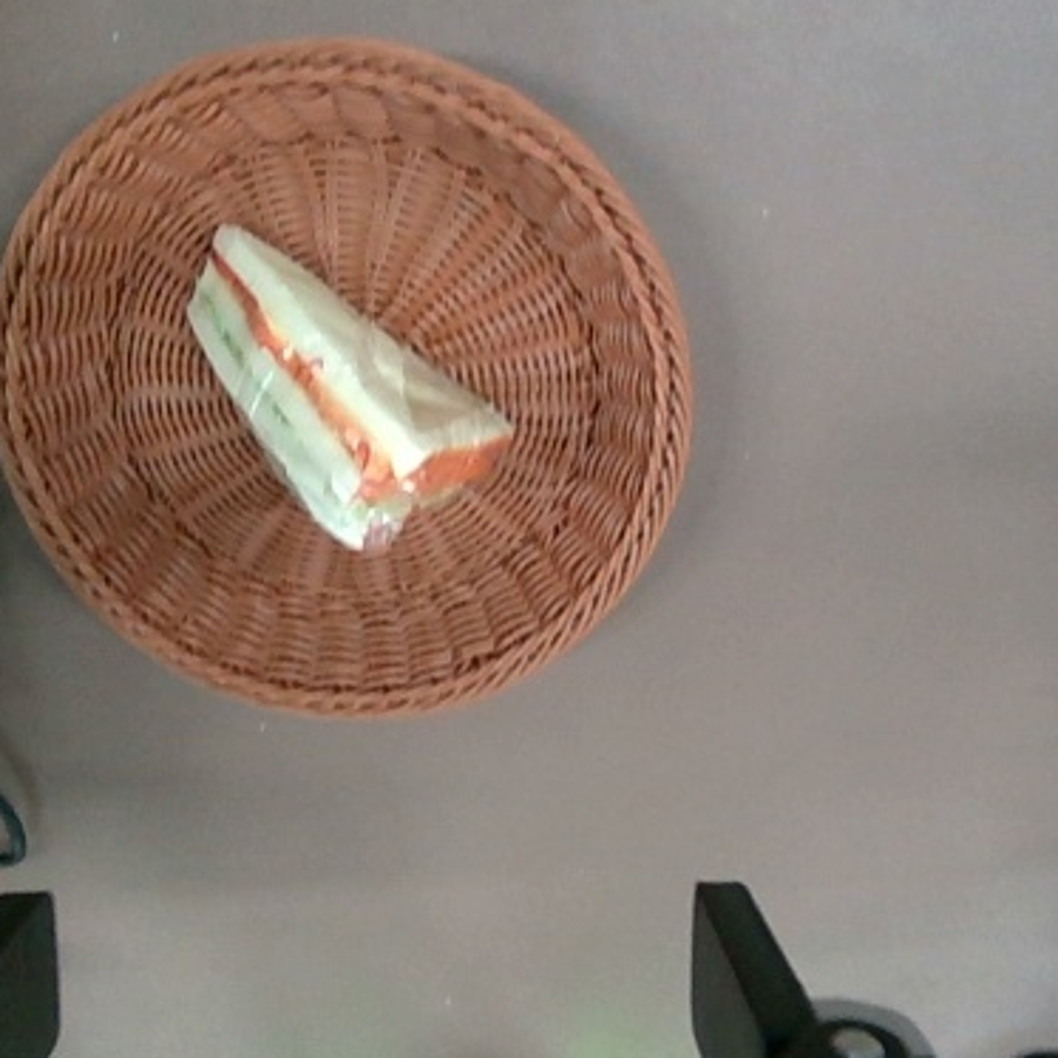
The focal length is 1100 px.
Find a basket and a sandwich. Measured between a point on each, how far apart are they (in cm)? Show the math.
Basket: at (100, 514), depth: about 48.9 cm
Sandwich: at (341, 387), depth: about 44.3 cm
Gap in the image plane: about 12.7 cm
Depth gap = 48.9 - 44.3 = 4.6 cm
Straight-line distance = sqrt(gap in the image plane^2 + depth gap^2) = sqrt(12.7^2 + 4.6^2) = 13.5 cm
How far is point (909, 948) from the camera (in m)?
0.63
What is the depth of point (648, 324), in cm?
46.4
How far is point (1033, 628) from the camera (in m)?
0.56
